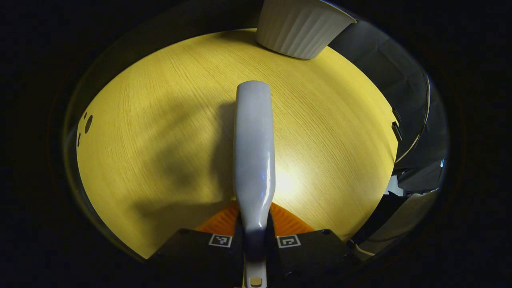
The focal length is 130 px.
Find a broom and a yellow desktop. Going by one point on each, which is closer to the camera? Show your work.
Broom: at (253, 147), depth ≈ 9.4 cm
Yellow desktop: at (160, 120), depth ≈ 12.8 cm
Comparison: 9.4 < 12.8
Closer: broom
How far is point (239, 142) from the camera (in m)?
0.096
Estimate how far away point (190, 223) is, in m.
0.113
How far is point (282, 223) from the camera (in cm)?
8.8
